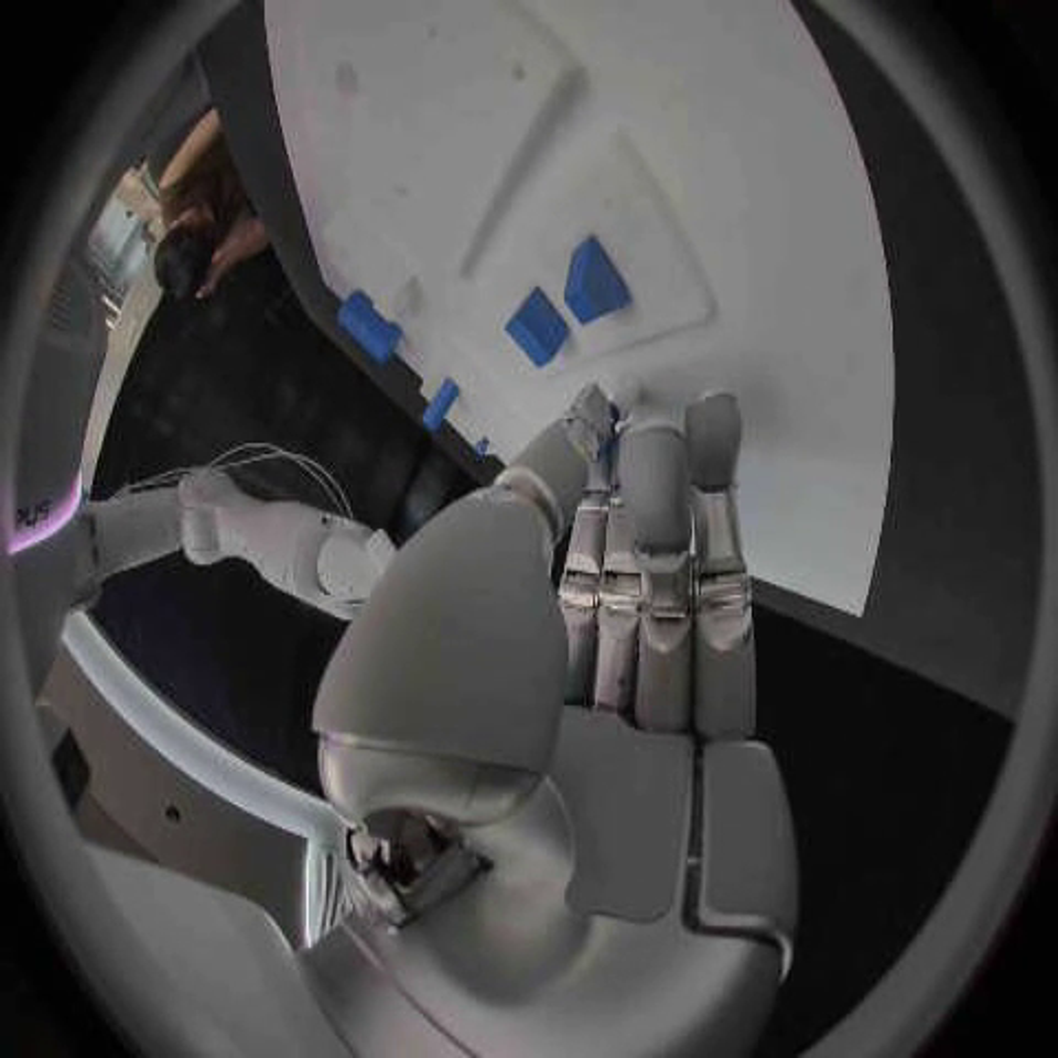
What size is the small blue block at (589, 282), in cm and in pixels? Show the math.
Actual span ≈ 1.9 cm
Opposite edges: (572, 255), (609, 313)
Span in the image = √((609 − 572)² + (313 − 255)²) = 69 px
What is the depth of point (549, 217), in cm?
7.7
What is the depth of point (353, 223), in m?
0.13
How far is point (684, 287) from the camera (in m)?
0.07
